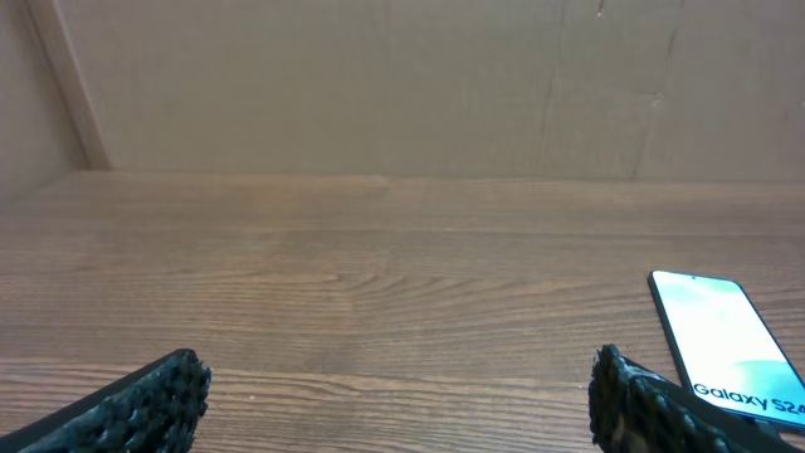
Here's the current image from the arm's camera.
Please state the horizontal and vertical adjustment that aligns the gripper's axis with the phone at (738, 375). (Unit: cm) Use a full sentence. Getting the TCP in line with the phone at (738, 375) takes 23.9 centimeters to the right and 14.9 centimeters down.
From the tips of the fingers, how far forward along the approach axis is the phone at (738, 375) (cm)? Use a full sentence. The approach-axis offset between the TCP and the phone at (738, 375) is 14.2 centimeters.
